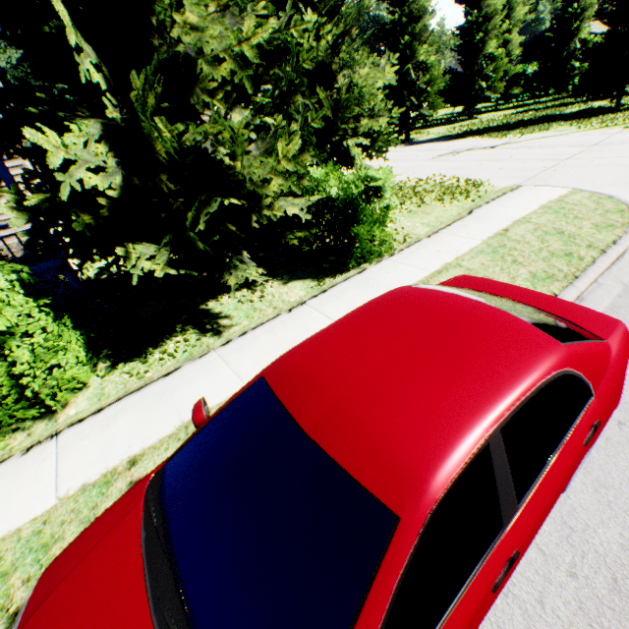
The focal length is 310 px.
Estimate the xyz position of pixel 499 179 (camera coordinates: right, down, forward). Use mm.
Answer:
(6351, -4633, 10781)

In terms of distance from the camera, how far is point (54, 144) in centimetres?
331

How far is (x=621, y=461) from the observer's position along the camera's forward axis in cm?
281

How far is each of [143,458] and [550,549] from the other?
12.8ft

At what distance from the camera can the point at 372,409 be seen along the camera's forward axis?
1737 mm

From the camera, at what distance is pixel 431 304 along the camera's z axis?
2.47 m

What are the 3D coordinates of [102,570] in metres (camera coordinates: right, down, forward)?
(-1.21, 1.46, 1.79)

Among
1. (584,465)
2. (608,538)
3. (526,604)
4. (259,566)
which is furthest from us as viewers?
(584,465)

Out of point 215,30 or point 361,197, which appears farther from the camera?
point 361,197

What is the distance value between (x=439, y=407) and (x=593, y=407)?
128cm

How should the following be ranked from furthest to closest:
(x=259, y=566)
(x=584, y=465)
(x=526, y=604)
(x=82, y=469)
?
1. (x=82, y=469)
2. (x=584, y=465)
3. (x=526, y=604)
4. (x=259, y=566)

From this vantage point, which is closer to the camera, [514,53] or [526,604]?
[526,604]

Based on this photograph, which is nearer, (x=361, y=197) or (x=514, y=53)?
(x=361, y=197)

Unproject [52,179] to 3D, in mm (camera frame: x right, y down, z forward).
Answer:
(-2942, -1518, 3533)

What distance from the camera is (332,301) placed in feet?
18.8

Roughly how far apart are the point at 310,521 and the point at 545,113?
101 ft

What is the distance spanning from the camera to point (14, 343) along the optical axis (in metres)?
3.94

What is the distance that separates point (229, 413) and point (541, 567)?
2538mm

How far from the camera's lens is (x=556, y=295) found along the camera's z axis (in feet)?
15.6

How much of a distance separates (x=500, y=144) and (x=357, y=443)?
19.2 m

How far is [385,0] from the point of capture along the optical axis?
18844 mm

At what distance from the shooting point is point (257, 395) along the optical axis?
2.14m

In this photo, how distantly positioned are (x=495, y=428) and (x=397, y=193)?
10954mm
